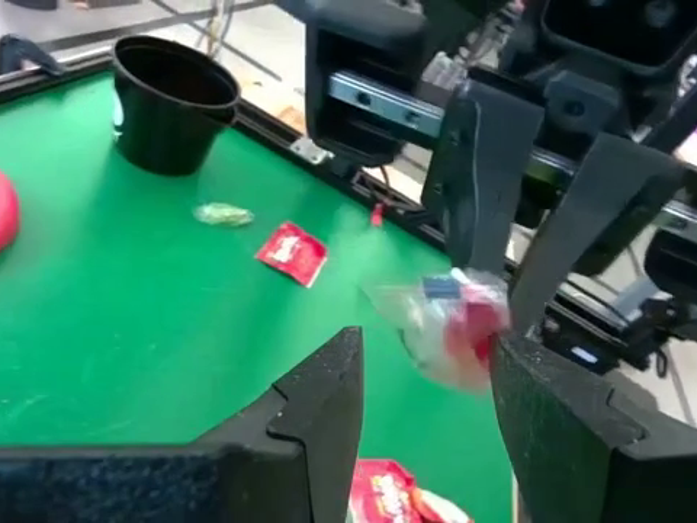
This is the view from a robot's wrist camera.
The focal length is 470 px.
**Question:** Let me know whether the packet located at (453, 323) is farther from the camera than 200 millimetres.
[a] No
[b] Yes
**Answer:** [a]

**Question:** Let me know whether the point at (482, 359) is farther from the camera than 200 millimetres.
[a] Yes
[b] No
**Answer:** [b]

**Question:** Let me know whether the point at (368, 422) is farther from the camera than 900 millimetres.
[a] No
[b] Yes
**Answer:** [a]

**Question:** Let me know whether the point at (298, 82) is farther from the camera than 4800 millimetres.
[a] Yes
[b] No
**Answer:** [b]

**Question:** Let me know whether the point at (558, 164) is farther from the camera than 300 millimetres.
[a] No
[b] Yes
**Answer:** [a]

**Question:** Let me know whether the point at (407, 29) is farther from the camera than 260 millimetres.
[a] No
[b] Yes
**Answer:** [a]

